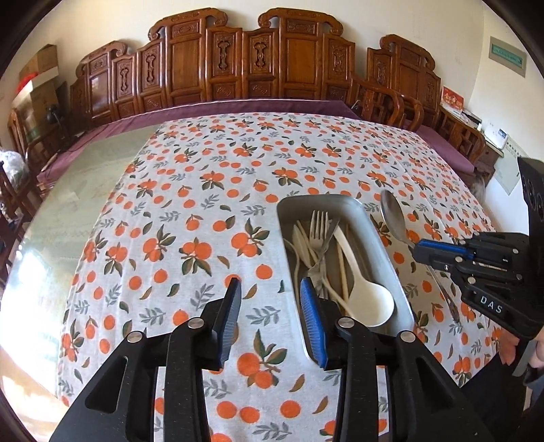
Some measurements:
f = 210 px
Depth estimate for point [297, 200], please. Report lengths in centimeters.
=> 27.7 cm
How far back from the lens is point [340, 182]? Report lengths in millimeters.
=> 386 mm
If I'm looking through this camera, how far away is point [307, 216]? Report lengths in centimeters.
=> 30.3 cm
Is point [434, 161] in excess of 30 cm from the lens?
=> Yes
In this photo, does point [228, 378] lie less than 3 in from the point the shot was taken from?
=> No
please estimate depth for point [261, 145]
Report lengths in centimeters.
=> 46.6 cm
